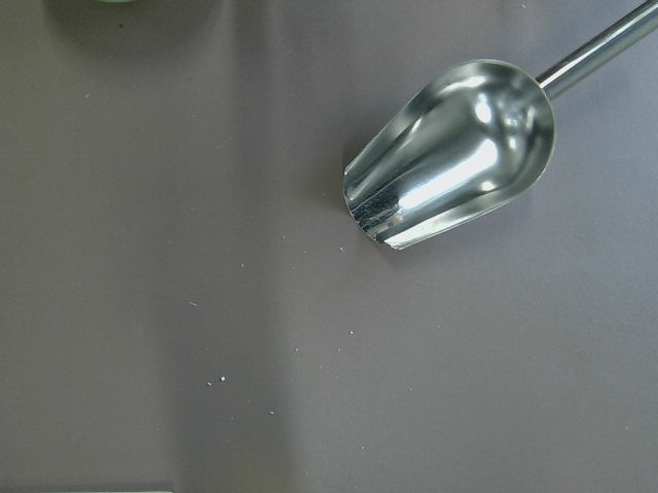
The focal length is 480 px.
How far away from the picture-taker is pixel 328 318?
35.7 centimetres

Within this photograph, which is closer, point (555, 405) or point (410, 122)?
point (410, 122)

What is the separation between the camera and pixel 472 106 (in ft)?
1.059

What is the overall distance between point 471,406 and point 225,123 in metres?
0.281

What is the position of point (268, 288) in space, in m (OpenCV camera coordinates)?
(-0.046, 0.032, 0.357)

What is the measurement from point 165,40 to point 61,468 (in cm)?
33.3

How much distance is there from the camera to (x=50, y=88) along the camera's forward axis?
356 millimetres

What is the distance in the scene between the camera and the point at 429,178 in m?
0.329

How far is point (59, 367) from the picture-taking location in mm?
358

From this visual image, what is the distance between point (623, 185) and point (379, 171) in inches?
7.30

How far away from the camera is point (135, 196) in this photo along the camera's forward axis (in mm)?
357

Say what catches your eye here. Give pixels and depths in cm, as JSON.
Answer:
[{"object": "metal scoop", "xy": [452, 154], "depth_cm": 32.6}]

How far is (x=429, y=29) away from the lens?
0.354 metres

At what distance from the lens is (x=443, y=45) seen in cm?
35.4

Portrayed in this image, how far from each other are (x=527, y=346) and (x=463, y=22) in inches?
9.74

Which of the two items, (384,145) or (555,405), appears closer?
(384,145)

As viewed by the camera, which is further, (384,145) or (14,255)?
(14,255)

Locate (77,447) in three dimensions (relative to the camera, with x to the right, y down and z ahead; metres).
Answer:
(-0.191, 0.153, 0.359)
